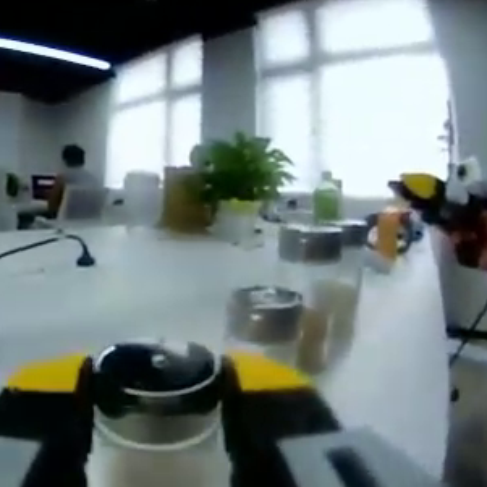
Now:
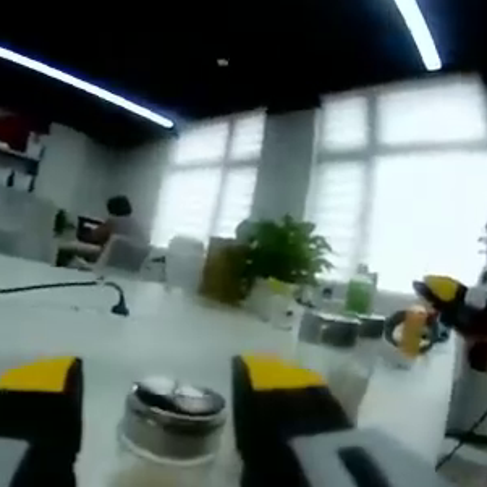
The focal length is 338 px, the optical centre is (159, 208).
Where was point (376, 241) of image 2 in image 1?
[331, 148]
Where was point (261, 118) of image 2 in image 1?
[198, 45]
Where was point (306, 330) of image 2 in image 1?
[286, 248]
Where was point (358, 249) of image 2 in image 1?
[316, 158]
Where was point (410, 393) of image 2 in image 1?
[401, 298]
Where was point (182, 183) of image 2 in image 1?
[127, 121]
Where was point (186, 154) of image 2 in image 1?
[128, 92]
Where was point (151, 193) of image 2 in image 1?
[98, 136]
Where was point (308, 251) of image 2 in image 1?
[267, 165]
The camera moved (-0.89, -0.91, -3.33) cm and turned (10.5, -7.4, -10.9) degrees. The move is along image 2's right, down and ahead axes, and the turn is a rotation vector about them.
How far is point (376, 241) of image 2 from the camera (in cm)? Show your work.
Match in image 1: (331, 148)
Lens distortion: too large to triangulate
Estimated depth: about 225.0 cm
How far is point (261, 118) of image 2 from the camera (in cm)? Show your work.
Match in image 1: (198, 45)
Lens distortion: too large to triangulate
Estimated depth: about 366.0 cm
